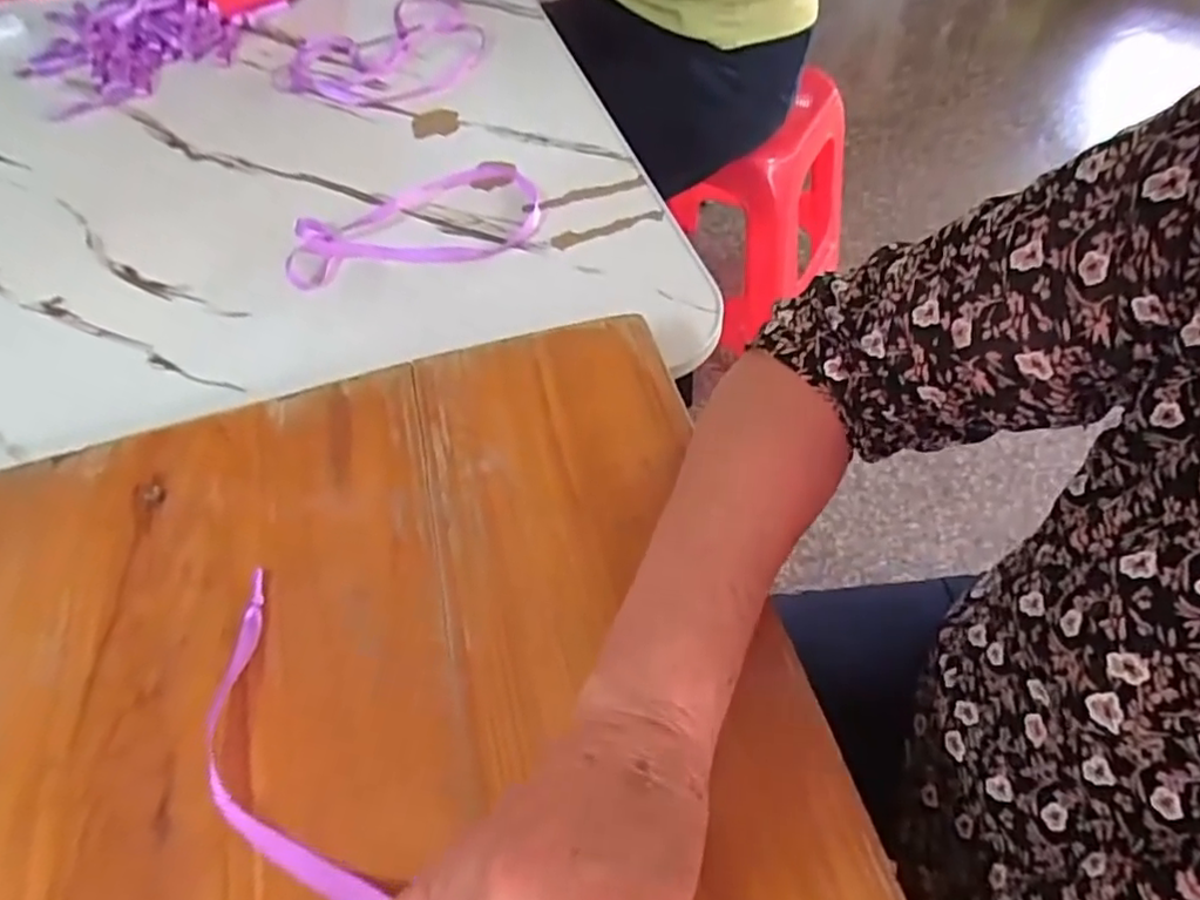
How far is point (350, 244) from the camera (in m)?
0.56
